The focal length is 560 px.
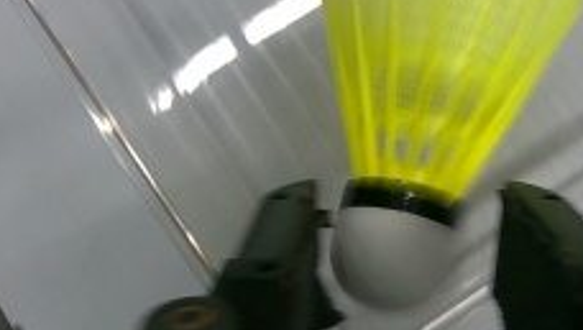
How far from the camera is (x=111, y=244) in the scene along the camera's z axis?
0.179 metres

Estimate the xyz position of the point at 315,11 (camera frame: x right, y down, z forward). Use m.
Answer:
(0.008, -0.047, 0.175)

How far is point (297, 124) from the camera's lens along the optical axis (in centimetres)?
17.4

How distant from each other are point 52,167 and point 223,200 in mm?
55

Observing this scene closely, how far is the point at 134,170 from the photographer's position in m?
0.180

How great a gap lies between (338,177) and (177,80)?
0.058 metres

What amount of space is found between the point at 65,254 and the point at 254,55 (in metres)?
0.086

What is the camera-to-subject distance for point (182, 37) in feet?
0.589

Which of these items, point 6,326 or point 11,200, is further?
point 6,326

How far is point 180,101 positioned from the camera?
7.03 inches

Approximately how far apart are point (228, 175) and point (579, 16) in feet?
0.386

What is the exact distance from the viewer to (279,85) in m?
0.175

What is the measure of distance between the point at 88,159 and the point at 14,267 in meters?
0.042

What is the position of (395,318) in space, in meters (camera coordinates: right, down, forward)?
(0.032, 0.047, 0.165)

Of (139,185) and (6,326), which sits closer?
(139,185)

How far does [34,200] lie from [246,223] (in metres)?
0.067

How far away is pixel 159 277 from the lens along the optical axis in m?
0.177

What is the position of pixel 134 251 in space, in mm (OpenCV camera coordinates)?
(-48, 27, 178)

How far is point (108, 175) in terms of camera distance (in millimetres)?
180

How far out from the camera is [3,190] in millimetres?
185
